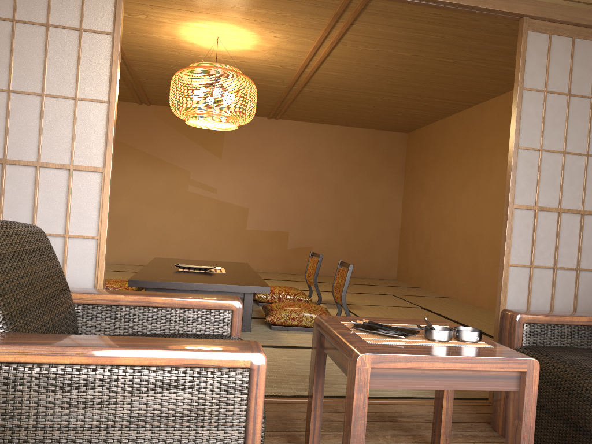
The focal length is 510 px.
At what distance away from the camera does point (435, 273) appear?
7.31 meters

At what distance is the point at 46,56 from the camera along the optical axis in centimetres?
217

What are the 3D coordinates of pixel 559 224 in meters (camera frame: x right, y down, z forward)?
(1.34, -0.04, 2.61)

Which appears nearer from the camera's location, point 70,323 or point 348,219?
point 70,323

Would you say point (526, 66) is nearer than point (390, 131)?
Yes

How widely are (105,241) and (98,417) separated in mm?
1225

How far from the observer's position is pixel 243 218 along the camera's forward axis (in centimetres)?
824

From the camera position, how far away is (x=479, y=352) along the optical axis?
1.47m

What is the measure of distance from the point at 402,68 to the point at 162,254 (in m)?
4.68

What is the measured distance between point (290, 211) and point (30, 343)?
731cm

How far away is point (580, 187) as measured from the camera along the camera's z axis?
11.8 ft

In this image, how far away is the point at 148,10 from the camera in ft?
13.9

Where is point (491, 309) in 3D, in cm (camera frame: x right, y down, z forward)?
(223, 88, 585)

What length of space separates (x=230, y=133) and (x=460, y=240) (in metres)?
3.91

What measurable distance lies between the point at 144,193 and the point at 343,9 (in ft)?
16.5

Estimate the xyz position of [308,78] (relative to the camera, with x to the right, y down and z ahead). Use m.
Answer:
(0.14, -1.74, 5.79)

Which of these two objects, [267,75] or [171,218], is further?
[171,218]

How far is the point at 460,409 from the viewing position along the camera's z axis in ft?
8.08

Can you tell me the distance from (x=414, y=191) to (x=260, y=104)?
9.28 feet

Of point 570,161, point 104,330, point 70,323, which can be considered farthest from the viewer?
point 570,161

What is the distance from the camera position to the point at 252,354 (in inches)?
46.3

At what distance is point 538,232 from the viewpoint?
3.29 metres

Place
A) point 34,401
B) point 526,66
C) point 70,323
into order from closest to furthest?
point 34,401, point 70,323, point 526,66
